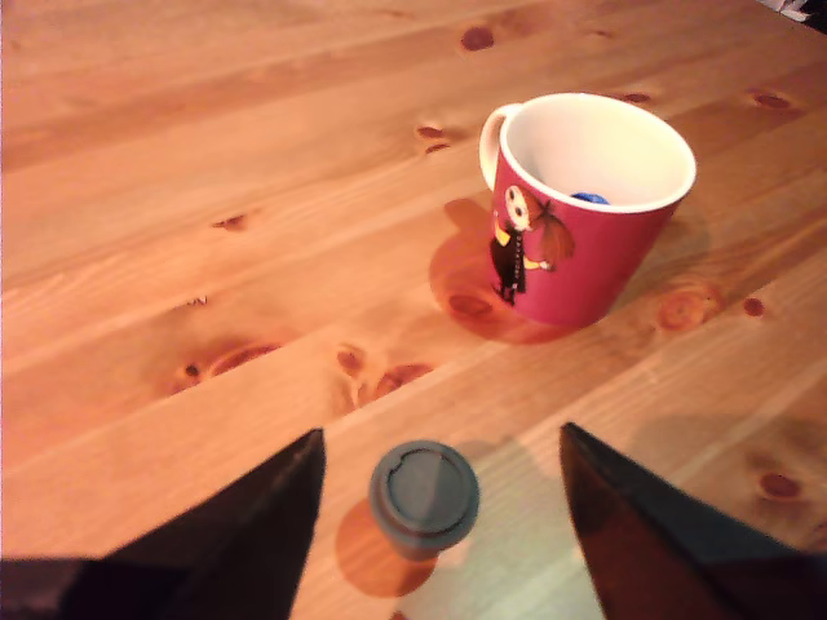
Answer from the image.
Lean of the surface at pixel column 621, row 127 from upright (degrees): 19
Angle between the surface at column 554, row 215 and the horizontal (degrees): 85
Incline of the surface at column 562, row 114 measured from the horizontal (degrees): 67
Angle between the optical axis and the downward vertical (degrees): 40
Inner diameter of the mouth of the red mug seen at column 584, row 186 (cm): 7.6
